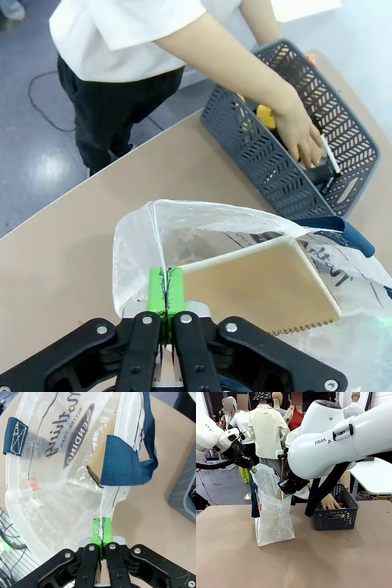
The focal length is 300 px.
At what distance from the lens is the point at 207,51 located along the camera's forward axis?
1.163 feet

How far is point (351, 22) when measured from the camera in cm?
113.2

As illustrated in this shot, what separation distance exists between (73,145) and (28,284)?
1.09 meters

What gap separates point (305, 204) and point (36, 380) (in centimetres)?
45.0

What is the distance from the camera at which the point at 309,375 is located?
70 millimetres

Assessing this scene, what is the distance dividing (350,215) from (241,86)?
39.1cm

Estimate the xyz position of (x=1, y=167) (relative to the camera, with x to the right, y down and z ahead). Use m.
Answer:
(-0.907, -0.136, 1.170)

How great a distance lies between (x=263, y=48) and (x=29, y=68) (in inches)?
55.86

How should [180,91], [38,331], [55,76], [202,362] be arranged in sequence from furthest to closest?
[180,91], [55,76], [38,331], [202,362]

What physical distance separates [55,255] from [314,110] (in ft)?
1.80

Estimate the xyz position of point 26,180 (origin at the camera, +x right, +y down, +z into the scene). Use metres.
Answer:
(-0.773, -0.076, 1.200)

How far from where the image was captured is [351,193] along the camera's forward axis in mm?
465

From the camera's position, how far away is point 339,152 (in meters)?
0.57

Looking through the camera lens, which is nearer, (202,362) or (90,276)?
(202,362)

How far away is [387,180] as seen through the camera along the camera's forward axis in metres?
0.68

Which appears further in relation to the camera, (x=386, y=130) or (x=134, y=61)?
(x=386, y=130)

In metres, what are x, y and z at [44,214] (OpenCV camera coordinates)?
(-0.219, 0.026, 0.390)

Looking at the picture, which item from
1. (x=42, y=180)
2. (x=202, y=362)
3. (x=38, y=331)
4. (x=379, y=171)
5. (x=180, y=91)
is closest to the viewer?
(x=202, y=362)

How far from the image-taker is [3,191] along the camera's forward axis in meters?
1.15

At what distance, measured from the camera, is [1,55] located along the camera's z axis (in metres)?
1.31

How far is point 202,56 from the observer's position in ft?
1.18

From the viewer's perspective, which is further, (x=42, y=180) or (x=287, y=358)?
(x=42, y=180)

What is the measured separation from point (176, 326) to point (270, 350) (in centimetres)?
3.3
